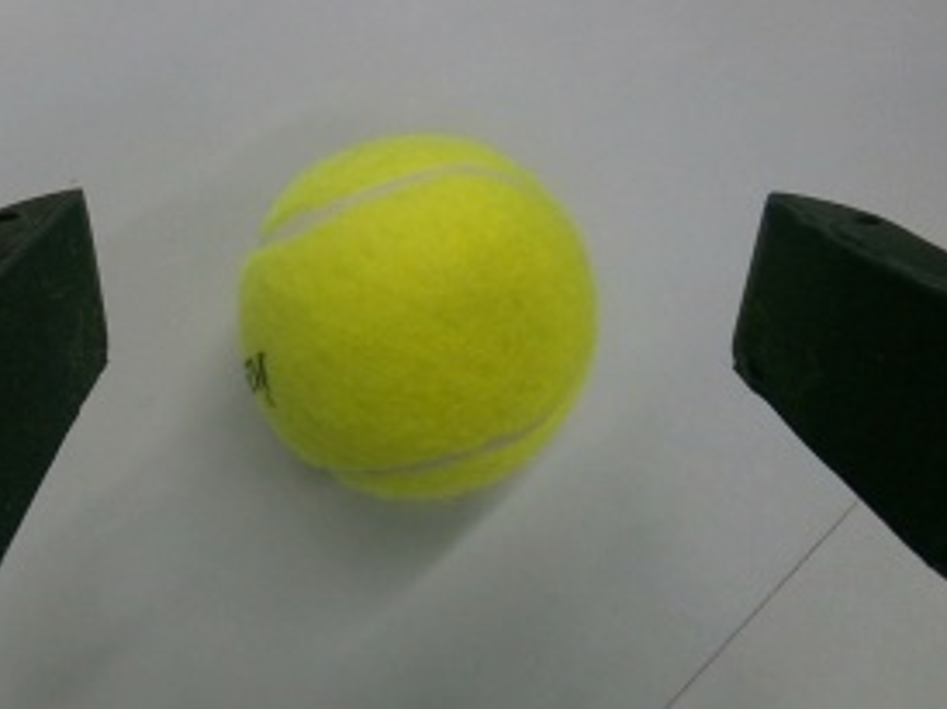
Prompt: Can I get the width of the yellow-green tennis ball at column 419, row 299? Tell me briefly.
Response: 5.9 centimeters or so.

